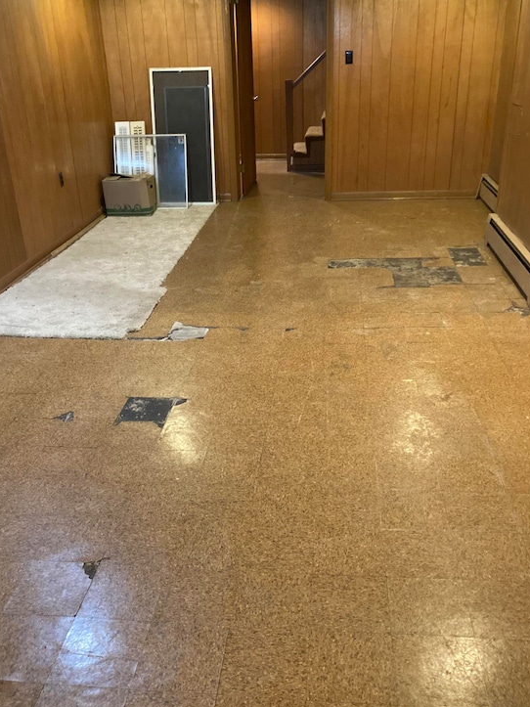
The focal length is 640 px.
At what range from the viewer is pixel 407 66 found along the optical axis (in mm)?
5936

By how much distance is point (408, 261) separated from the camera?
4686 millimetres

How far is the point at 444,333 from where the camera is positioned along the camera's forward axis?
11.5 feet

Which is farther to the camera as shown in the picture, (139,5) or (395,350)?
(139,5)

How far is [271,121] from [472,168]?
11.2 ft

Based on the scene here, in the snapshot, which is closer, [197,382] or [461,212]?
[197,382]

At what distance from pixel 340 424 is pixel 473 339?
1130mm

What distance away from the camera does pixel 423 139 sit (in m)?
6.19

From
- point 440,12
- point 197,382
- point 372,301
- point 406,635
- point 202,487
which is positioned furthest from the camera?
point 440,12

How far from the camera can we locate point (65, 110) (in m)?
5.33

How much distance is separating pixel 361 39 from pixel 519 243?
2.85 meters

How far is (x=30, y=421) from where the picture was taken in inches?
111

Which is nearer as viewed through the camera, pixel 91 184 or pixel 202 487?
pixel 202 487

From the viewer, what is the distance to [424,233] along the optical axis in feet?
17.5

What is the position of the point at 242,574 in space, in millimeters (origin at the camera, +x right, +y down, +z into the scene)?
(-68, 682, 1965)

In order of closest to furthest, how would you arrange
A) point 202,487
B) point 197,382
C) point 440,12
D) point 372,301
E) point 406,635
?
point 406,635 → point 202,487 → point 197,382 → point 372,301 → point 440,12

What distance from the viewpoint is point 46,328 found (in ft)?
12.3

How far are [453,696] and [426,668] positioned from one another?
93 mm

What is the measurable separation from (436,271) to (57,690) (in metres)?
3.63

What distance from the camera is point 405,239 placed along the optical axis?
521 centimetres

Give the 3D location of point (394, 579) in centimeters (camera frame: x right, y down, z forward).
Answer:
(39, 68, 193)

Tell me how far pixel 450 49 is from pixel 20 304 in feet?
14.7

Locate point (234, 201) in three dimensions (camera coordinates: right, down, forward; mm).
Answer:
(-317, -1560, 6556)
